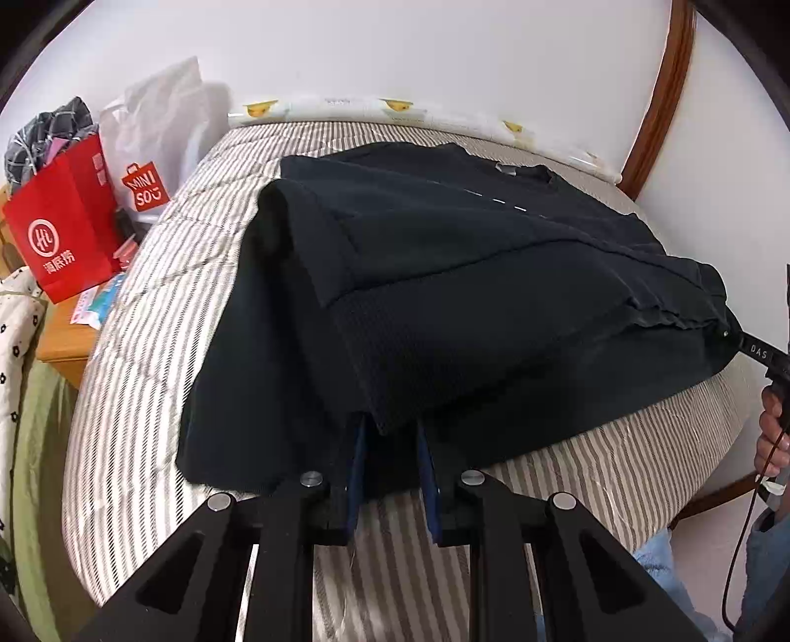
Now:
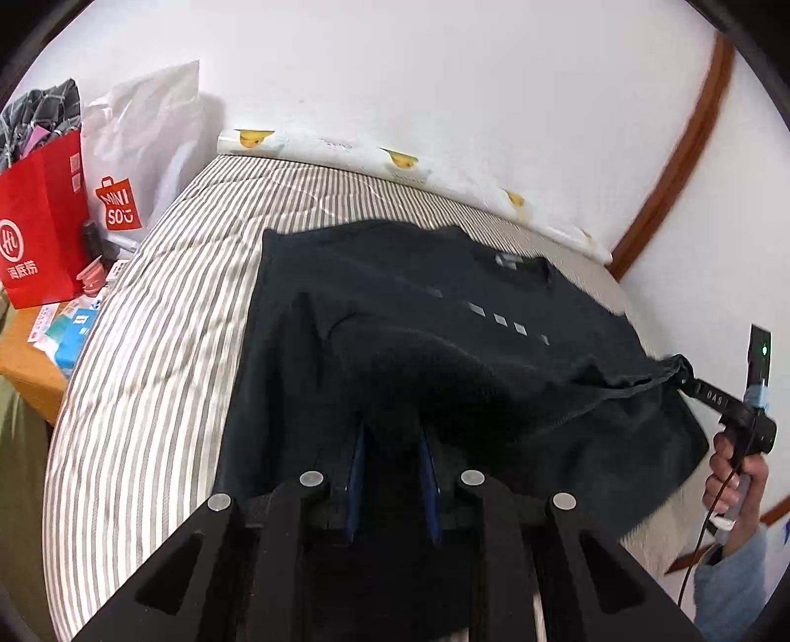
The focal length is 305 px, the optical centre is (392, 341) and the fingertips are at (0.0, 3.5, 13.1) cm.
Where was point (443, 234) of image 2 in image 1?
[441, 150]
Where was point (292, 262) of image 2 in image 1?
[308, 173]
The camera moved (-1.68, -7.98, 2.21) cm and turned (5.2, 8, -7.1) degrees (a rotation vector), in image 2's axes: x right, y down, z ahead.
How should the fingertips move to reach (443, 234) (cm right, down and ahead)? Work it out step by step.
In image 1: (441, 150)
Lens distortion: too large to triangulate
Depth ≈ 32.0 cm
Right of the camera ≈ 5.7 cm
Down from the camera ≈ -11.9 cm
From the fingertips = (right, down, depth) - fingertips = (5.7, -11.9, 32.0) - (0.0, 3.5, 13.1) = (5.7, -15.4, 18.9) cm
Between the fingers? no
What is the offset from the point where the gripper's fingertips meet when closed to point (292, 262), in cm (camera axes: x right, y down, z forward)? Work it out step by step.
In image 1: (308, 173)
Lens distortion: too large to triangulate
Depth ≈ 20.7 cm
Right of the camera ≈ -7.2 cm
Down from the camera ≈ -5.7 cm
From the fingertips = (right, down, depth) - fingertips = (-7.2, -5.7, 20.7) - (0.0, 3.5, 13.1) = (-7.2, -9.2, 7.6) cm
Between the fingers? no
